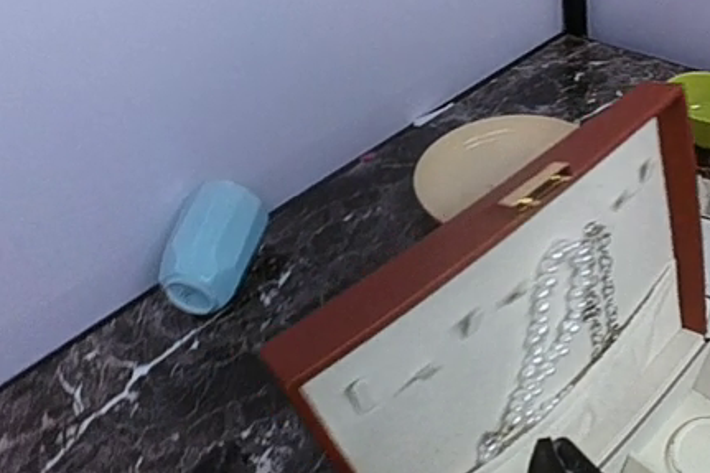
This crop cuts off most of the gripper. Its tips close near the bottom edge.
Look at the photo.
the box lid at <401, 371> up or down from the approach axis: down
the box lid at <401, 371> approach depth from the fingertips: 3.7 inches
